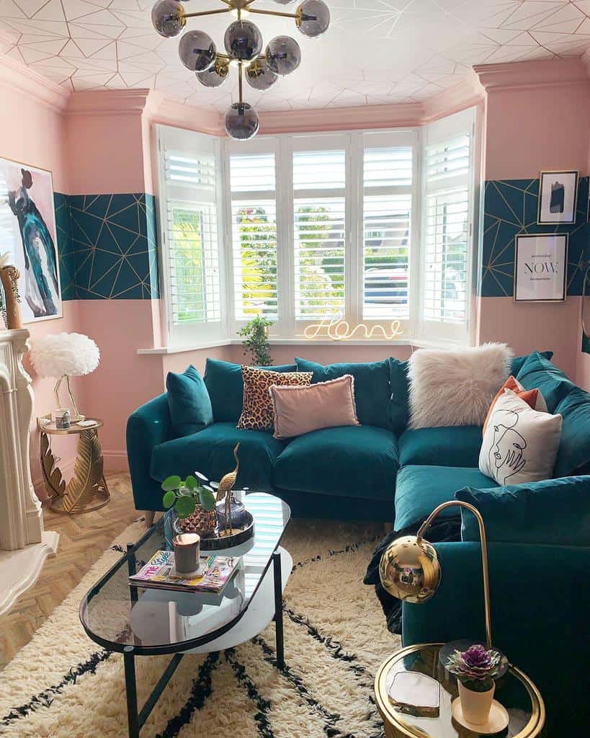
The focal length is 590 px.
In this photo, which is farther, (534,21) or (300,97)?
(300,97)

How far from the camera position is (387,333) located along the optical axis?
4.70 meters

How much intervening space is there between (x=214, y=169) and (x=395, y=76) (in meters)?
1.58

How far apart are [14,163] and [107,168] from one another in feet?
2.57

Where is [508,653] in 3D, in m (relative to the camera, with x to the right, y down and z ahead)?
(0.57, 0.76, 1.59)

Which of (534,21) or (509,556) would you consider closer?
(509,556)

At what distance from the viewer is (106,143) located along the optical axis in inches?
167

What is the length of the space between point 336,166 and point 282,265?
2.85 ft

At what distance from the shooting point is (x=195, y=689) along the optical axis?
2.06 metres

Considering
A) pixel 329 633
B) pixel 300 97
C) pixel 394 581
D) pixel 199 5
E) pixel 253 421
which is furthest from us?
pixel 300 97

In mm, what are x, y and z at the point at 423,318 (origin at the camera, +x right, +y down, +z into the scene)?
(996, -395, 4617)

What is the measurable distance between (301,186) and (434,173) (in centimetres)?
102

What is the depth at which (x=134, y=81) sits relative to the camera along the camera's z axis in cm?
388

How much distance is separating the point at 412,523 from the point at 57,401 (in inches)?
105

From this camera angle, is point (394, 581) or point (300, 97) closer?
point (394, 581)

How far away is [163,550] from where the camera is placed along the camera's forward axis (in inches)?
85.4

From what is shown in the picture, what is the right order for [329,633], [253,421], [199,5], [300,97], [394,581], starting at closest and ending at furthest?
[394,581]
[329,633]
[199,5]
[253,421]
[300,97]

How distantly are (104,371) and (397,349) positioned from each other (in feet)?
7.36

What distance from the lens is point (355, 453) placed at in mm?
3100

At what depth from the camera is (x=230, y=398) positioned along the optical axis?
12.4ft

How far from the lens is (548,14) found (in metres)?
2.97

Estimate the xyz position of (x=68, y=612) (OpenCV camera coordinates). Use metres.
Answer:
(-0.98, 1.05, 2.56)

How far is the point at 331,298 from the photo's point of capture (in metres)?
4.72
